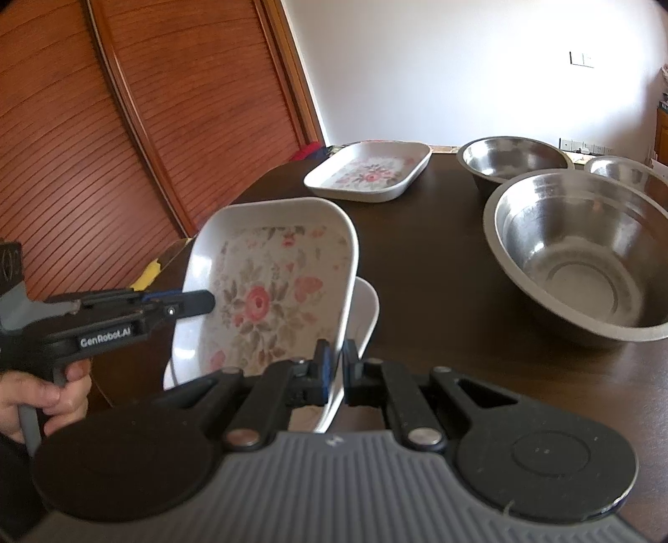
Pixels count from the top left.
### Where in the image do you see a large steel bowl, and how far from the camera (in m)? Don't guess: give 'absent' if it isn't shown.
(585, 255), 0.194 metres

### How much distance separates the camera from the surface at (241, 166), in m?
0.991

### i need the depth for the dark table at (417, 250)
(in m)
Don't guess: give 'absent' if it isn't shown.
0.263

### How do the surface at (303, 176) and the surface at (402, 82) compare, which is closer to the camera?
surface at (303, 176)

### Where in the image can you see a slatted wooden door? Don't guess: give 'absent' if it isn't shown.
(104, 146)

